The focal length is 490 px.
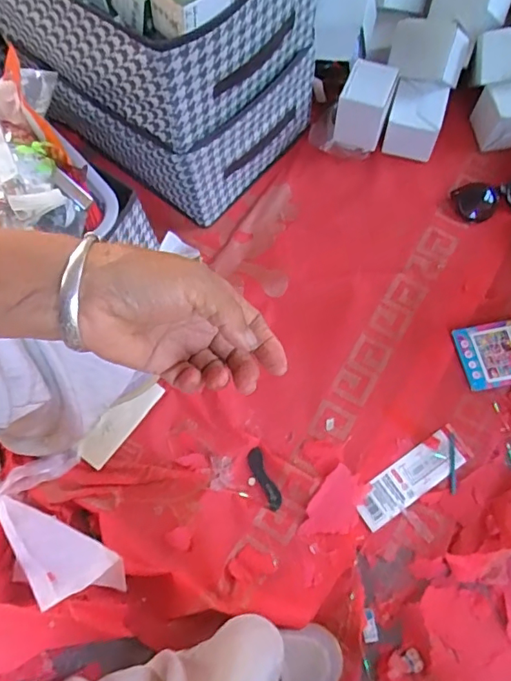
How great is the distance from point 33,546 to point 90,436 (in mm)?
151

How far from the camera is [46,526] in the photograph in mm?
604

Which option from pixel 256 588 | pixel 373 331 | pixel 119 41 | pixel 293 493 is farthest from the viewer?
pixel 373 331

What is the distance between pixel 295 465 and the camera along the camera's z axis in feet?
2.16

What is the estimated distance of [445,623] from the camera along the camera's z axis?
1.914 ft

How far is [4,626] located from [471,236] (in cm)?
81.1

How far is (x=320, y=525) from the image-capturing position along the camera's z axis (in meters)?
0.63

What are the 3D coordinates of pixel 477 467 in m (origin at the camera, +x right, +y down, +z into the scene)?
(0.292, 0.168, 0.646)

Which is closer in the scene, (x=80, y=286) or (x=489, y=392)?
(x=80, y=286)

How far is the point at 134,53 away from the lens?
1.690 ft

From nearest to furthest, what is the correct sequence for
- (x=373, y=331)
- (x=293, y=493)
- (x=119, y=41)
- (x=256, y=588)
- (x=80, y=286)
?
1. (x=80, y=286)
2. (x=119, y=41)
3. (x=256, y=588)
4. (x=293, y=493)
5. (x=373, y=331)

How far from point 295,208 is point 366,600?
0.57m

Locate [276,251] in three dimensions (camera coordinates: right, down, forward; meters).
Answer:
(0.033, -0.143, 0.784)

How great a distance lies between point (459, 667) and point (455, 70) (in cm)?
83.4

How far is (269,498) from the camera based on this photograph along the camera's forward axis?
645 mm

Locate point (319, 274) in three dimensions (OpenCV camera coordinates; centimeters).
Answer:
(9.9, -10.2, 75.5)

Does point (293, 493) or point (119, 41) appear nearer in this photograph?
point (119, 41)

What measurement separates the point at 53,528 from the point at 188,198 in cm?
48.9

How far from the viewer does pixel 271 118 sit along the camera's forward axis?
0.74 m

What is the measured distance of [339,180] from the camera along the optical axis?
810 millimetres

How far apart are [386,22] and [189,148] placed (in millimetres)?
510

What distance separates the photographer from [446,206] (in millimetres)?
798
